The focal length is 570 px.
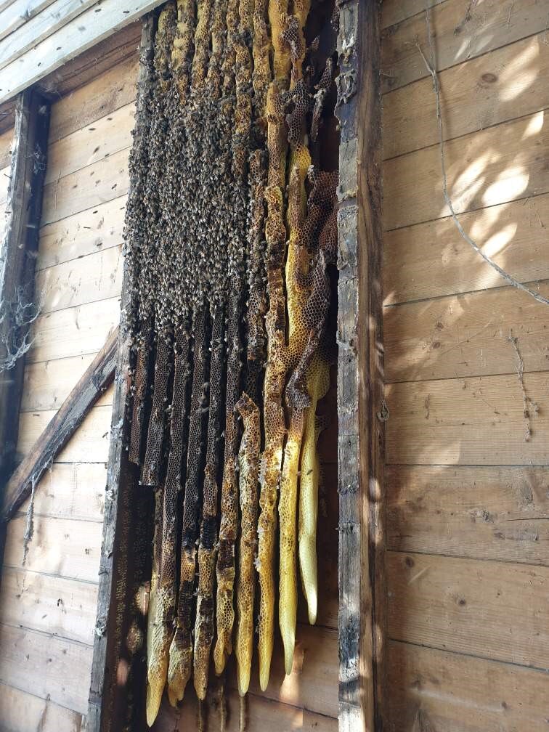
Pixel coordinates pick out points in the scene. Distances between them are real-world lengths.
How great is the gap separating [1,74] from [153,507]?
1.95 m

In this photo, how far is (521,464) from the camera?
1083mm

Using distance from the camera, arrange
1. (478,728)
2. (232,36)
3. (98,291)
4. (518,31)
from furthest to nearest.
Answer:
(98,291), (232,36), (518,31), (478,728)

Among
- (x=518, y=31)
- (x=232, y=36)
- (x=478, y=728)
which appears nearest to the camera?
(x=478, y=728)

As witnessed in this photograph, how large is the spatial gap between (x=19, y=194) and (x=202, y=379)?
1400 millimetres

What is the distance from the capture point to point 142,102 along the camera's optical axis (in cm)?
171

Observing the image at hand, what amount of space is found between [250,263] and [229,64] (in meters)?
0.61

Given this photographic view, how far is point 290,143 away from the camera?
1.40m

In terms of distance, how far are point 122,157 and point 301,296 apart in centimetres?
116

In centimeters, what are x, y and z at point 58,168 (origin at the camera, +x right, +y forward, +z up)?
(-88, 233, 80)

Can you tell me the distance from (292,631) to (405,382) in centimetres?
57

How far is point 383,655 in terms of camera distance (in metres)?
1.13

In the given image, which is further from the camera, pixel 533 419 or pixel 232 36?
pixel 232 36

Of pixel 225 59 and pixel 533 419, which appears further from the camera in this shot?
pixel 225 59

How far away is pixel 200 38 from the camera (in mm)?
1649

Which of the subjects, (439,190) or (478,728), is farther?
(439,190)

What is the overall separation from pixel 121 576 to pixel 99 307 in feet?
3.18

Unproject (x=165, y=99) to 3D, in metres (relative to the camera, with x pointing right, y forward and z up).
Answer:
(-0.32, 1.67, 0.77)

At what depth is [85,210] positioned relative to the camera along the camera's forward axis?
85.3 inches

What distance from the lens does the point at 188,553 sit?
1312 millimetres

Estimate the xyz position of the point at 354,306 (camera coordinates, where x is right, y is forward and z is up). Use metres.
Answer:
(0.17, 1.19, 0.12)

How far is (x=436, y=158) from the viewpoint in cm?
132

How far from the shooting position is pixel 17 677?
1960 millimetres
